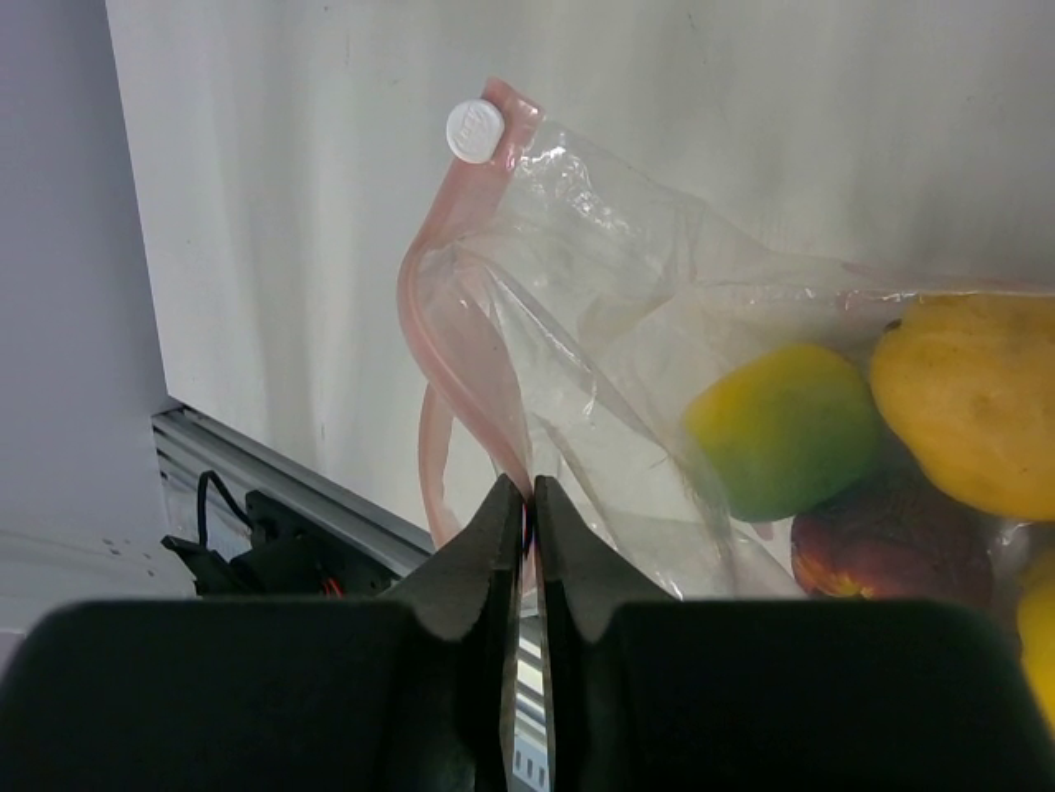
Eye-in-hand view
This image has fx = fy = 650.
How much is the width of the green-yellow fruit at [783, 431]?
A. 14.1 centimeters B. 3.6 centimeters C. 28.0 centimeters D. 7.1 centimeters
D. 7.1 centimeters
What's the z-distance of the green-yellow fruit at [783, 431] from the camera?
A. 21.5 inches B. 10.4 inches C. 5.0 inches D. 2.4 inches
B. 10.4 inches
